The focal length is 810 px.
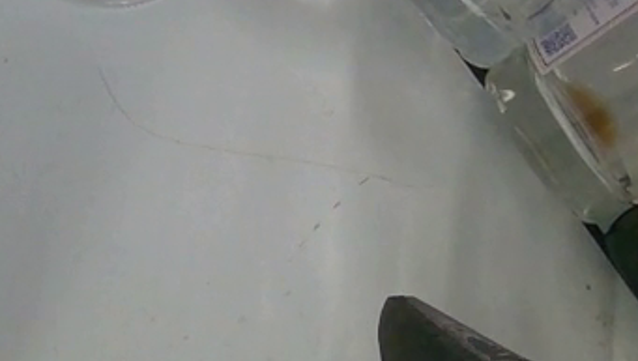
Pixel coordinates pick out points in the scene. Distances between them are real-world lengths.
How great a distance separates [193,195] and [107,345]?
0.08 metres

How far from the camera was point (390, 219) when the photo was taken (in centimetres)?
40.1

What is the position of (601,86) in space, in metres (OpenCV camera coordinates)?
(0.117, -0.039, 0.375)

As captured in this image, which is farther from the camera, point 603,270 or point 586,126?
point 603,270

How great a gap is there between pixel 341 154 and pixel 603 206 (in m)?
0.12

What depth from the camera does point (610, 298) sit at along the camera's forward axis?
427mm

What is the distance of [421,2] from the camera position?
0.36m

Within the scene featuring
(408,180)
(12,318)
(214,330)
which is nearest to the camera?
(12,318)

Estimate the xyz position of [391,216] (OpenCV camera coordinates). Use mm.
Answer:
(33, 17, 402)

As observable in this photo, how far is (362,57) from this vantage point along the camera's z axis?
1.391 ft

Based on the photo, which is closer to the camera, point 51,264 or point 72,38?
point 51,264

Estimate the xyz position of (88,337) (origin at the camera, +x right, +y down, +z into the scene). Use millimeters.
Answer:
(-99, 68, 335)

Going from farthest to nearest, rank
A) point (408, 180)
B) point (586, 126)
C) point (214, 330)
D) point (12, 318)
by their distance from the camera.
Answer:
point (408, 180)
point (586, 126)
point (214, 330)
point (12, 318)

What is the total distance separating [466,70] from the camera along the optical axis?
1.451 feet

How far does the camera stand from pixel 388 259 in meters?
0.39

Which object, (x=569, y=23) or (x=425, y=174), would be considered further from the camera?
(x=425, y=174)

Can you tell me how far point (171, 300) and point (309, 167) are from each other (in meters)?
0.10

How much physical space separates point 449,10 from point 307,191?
0.334 feet

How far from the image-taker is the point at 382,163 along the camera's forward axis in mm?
409

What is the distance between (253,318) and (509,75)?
0.511 ft

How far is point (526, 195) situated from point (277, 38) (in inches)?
5.79

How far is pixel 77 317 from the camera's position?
0.34m

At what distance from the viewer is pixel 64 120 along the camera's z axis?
0.36 meters
